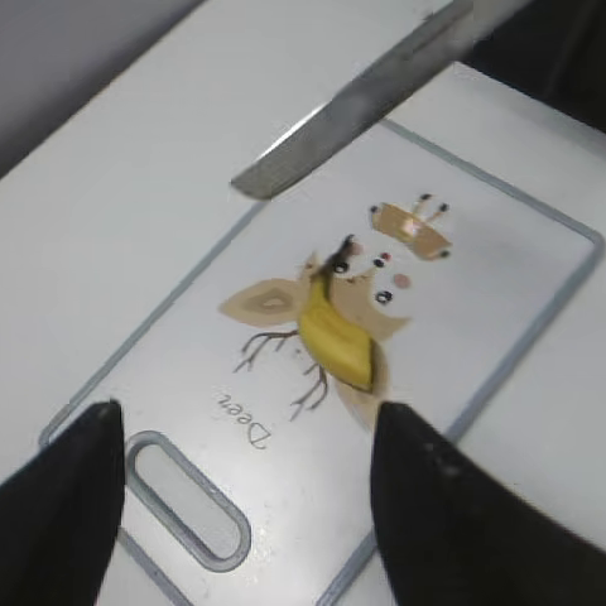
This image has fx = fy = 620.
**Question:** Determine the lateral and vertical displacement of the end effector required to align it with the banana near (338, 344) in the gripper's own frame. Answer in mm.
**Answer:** Move the gripper 63mm to the right and 104mm down.

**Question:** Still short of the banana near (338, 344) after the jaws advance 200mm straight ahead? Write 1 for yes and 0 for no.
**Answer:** 1

